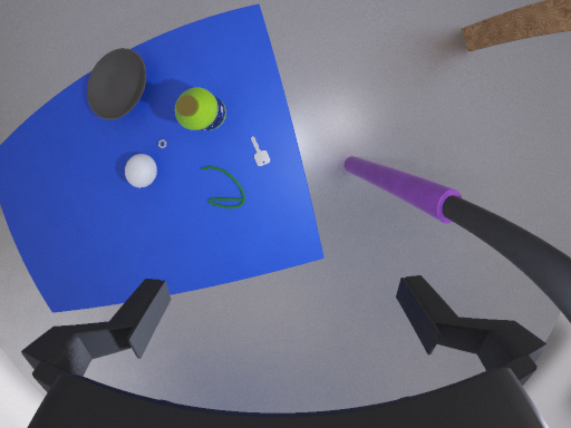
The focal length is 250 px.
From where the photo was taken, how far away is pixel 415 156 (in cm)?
127.3

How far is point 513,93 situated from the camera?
1172 millimetres

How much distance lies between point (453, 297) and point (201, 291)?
6.203 ft

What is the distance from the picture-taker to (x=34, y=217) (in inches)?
18.26

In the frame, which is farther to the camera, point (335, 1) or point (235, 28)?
point (335, 1)

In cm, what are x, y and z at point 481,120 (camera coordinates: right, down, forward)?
(128.2, -61.0, 122.9)

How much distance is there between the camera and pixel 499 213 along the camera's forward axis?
1461 millimetres

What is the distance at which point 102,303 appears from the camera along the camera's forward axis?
1.843 feet

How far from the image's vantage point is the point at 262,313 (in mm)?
1505

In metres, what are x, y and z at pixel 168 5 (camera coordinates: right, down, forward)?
(-0.608, -1.091, 0.899)

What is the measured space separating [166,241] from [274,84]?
40.4cm

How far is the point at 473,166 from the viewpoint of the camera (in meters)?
1.323

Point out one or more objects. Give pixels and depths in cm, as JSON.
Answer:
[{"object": "bowl", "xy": [116, 84], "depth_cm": 39.9}, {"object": "ball", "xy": [141, 171], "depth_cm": 40.9}, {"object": "bottle", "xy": [200, 109], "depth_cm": 32.6}, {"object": "key", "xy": [260, 154], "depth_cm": 48.0}]

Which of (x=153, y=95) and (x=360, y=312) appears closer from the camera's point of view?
(x=153, y=95)

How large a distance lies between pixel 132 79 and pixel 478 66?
186.8 cm

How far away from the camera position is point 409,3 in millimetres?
979

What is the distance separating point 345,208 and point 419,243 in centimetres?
59.2

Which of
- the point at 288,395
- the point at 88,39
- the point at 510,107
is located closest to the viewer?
the point at 88,39
